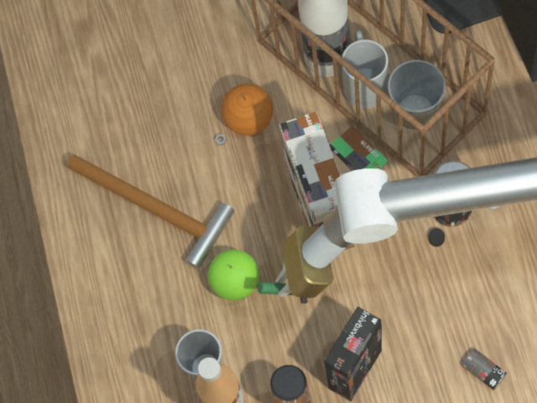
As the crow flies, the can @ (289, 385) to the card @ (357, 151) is 0.45 m.
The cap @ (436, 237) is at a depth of 2.27 m.
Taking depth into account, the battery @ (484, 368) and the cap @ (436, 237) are 0.23 m apart.
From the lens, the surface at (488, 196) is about 1.90 m away.
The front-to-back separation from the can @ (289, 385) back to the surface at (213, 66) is 0.34 m.
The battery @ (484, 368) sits 2.17 m from the camera.
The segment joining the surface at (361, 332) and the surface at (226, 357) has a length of 0.27 m.
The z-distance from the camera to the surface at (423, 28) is 2.27 m.
